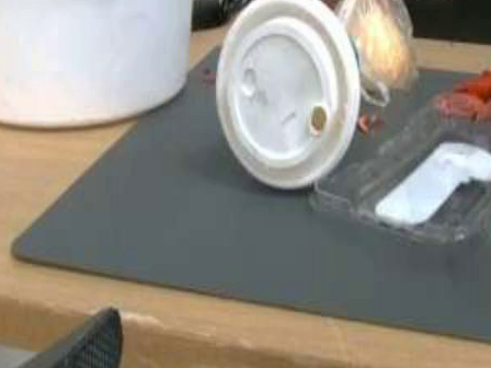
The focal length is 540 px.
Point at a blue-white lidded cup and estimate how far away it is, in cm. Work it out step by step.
Position in the image: (287, 88)
Edges: (215, 89), (361, 89)
Size in the image = 361 - 215 = 146 px
Real size ≈ 8.9 cm
Distance = focal length × real size / size in the image = 540 × 8.9 / 146 = 32.9 cm
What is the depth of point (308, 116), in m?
0.317
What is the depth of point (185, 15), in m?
0.441
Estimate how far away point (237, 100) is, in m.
0.325
